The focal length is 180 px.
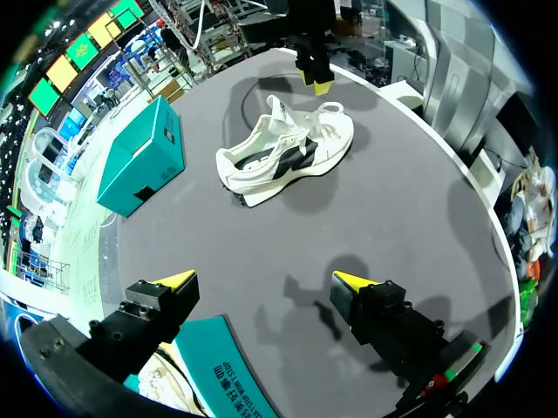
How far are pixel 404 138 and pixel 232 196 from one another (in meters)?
0.43

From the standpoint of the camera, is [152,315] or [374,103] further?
[374,103]

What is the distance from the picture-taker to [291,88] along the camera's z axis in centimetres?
50.9

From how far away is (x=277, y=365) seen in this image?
233 millimetres

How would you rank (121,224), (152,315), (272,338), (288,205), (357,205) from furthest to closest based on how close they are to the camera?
(121,224) > (288,205) > (357,205) > (272,338) > (152,315)

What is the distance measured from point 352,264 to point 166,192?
0.50 m

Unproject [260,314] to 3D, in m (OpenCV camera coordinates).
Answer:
(-0.020, 0.187, 0.282)

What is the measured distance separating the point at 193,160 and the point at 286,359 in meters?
0.53

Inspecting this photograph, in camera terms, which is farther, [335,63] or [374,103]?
[335,63]

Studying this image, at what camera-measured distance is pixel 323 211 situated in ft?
1.07

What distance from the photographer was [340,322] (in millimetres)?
241

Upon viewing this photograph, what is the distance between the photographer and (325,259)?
292 millimetres

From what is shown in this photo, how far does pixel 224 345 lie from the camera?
0.25 meters

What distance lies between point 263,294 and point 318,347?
0.450 ft

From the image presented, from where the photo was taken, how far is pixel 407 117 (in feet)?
1.16

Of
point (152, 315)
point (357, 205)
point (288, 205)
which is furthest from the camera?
point (288, 205)

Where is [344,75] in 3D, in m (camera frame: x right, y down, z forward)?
(0.254, -0.462, 0.484)

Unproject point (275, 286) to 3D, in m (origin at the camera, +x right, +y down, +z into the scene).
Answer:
(0.005, 0.135, 0.297)

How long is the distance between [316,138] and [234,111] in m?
0.35

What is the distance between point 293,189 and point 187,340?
36.6cm

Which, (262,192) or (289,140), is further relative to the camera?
(262,192)

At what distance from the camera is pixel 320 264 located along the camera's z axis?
291 millimetres

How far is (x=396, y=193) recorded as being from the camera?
0.29m
